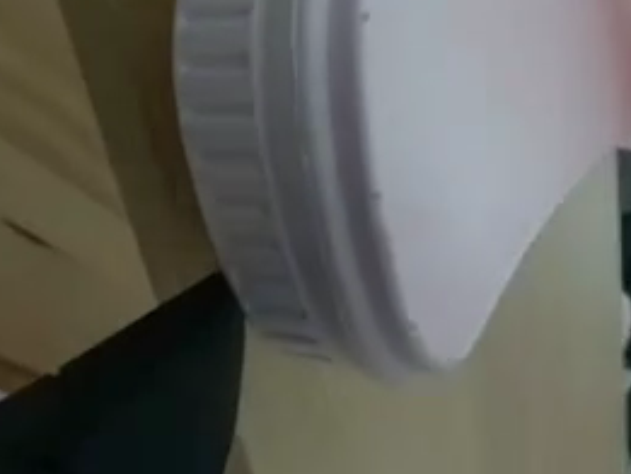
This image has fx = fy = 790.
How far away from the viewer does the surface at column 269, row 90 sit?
about 9.1 cm

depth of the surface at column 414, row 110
about 10.0 cm

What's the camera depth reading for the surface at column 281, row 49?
about 9.0 cm

